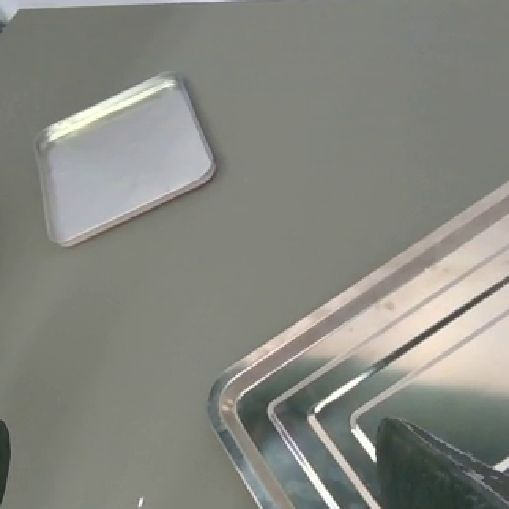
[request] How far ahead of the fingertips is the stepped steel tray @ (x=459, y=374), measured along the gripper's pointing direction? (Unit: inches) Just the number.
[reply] 7.2
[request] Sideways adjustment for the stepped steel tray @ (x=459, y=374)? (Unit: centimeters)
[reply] 18.3 right
